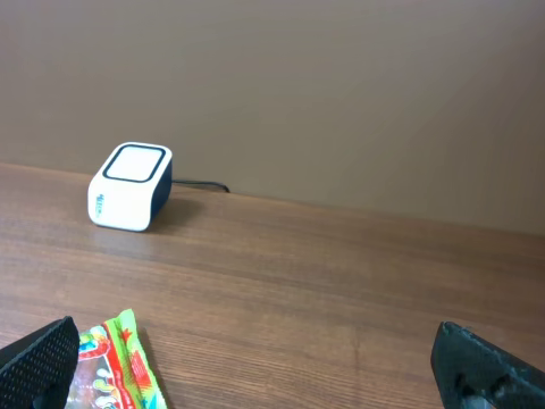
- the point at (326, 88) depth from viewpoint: 22in
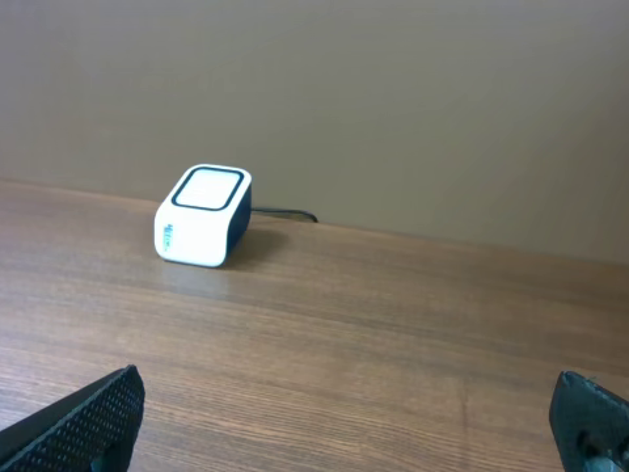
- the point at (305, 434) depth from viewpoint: 12in
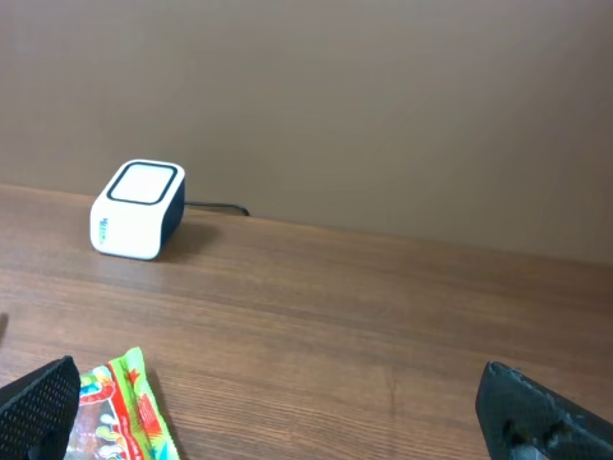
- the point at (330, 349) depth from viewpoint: 15in
